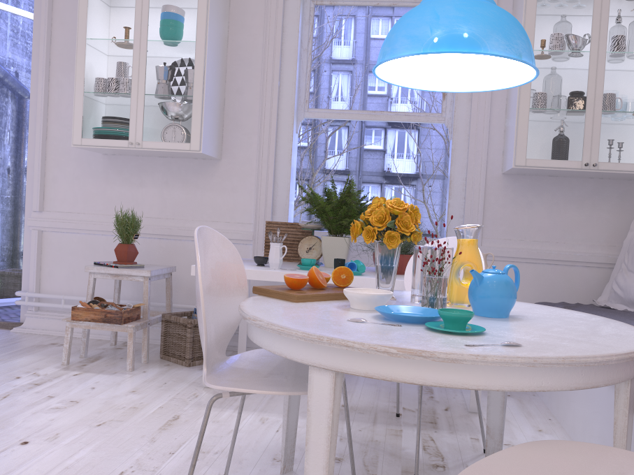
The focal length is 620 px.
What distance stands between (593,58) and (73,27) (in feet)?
10.8

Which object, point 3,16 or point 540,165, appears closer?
point 540,165

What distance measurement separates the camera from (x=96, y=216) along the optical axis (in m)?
4.21

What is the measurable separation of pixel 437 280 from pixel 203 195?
2.59 metres

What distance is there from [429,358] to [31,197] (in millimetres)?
3819

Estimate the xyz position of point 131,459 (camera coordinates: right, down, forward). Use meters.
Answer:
(-0.65, 0.78, 2.19)

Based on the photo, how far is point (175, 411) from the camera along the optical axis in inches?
108

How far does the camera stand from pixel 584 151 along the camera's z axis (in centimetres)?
337

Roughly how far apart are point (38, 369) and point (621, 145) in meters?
3.36

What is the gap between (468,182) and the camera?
3852 mm

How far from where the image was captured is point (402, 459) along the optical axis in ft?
7.61

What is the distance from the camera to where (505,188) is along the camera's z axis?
3821mm

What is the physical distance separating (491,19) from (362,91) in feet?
7.22

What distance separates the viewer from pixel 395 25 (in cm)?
207

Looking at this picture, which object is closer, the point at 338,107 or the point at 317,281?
the point at 317,281

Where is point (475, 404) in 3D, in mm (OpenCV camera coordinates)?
(752, 793, 2917)

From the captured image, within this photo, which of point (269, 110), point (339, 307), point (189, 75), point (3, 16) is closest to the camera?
point (339, 307)

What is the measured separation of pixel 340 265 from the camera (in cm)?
299

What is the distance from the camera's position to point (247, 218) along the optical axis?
4.06 m

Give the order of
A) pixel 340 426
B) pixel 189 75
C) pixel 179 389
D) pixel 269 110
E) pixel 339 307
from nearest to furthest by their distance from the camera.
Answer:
pixel 339 307 < pixel 340 426 < pixel 179 389 < pixel 189 75 < pixel 269 110

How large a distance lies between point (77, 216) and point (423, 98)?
244 cm

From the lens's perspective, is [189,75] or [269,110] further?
[269,110]

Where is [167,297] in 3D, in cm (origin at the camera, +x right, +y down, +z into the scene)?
(-94, 38, 391)
